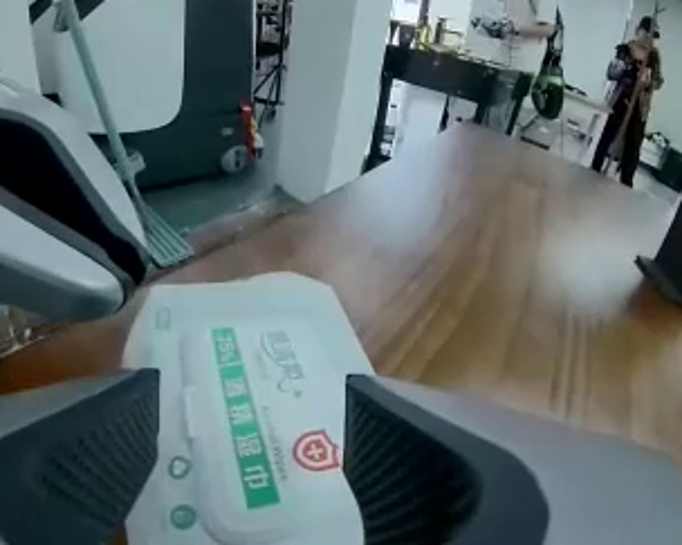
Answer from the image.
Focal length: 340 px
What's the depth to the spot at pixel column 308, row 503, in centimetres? Approximately 10.9 cm.
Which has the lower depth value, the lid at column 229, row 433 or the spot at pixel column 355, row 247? Closer: the lid at column 229, row 433
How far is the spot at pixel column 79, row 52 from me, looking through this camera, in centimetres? It's about 45.8 cm away.
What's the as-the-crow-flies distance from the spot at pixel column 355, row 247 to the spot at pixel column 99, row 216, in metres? Looks like 0.240 m.
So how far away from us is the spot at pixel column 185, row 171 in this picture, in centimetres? The depth is 108.8 cm.
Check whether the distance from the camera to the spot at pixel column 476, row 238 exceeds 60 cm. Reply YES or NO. NO
